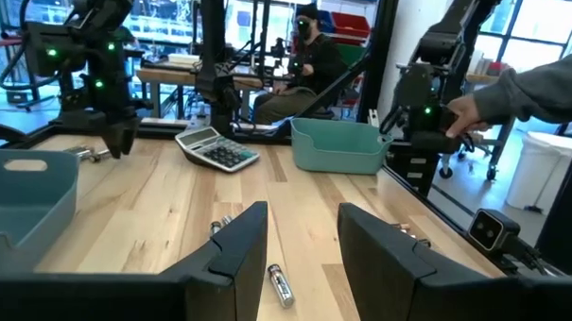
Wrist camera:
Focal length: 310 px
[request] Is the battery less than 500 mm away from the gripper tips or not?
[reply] yes
